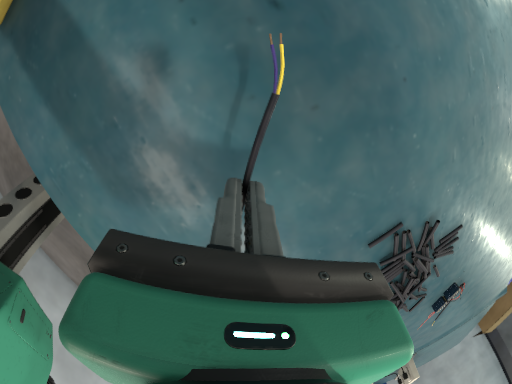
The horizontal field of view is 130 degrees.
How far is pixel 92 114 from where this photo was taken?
17.5 centimetres

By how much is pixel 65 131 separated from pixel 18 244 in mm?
561

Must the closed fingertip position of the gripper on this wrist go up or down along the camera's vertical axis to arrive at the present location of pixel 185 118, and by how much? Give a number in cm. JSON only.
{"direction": "up", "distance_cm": 6.5}

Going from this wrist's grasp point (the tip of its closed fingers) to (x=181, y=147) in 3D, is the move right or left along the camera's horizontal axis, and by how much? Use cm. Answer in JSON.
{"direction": "left", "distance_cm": 6.0}

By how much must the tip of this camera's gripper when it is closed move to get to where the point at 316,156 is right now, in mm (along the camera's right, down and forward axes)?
(68, -34, 46)

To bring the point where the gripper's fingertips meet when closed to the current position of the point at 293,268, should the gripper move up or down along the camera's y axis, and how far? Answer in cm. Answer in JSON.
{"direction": "down", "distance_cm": 2.8}

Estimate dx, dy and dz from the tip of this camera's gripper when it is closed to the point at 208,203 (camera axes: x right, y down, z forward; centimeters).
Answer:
(-4.0, 1.2, 6.6)

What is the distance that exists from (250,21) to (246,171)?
12.6 centimetres

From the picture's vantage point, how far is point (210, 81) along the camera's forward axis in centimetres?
17.2

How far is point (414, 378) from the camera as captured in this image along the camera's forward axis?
634mm

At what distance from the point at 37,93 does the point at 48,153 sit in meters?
0.075

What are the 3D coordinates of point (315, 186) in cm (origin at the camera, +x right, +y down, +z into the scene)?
(6.1, -0.6, 22.6)

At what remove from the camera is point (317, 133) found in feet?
0.652

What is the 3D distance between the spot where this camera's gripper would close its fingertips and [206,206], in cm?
8.2

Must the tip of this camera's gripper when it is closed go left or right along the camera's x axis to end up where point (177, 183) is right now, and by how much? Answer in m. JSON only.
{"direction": "left", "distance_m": 0.070}

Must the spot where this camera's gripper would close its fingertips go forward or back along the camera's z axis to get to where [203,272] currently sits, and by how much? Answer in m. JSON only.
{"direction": "back", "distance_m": 0.098}

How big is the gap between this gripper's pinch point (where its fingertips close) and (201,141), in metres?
0.069

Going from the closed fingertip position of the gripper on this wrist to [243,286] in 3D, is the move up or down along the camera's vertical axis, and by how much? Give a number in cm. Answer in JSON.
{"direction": "down", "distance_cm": 2.9}

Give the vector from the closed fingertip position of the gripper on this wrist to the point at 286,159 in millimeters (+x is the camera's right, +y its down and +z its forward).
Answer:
(38, -30, 46)

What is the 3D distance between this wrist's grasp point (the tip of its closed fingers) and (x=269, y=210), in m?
0.041
